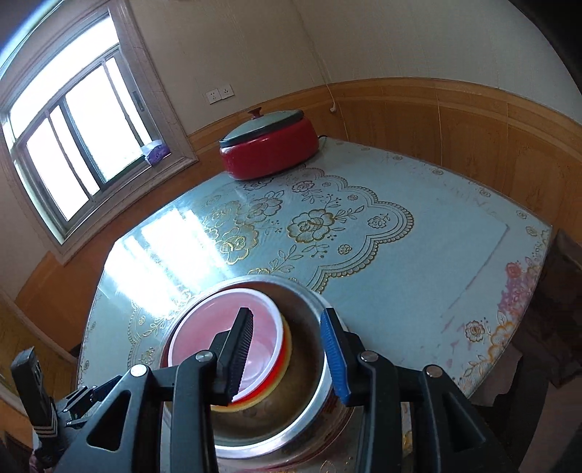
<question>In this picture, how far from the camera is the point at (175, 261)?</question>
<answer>Approximately 47.1 centimeters</answer>
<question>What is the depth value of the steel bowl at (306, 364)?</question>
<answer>Approximately 16.9 centimeters</answer>
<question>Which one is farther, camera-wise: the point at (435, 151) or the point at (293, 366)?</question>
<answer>The point at (435, 151)</answer>
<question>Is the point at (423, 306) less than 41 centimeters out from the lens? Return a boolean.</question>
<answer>True</answer>
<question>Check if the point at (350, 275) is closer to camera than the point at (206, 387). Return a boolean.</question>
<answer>False</answer>
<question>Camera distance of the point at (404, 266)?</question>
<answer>Approximately 27.1 centimeters</answer>
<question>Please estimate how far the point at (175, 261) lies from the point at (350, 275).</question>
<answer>Approximately 38.3 centimeters</answer>
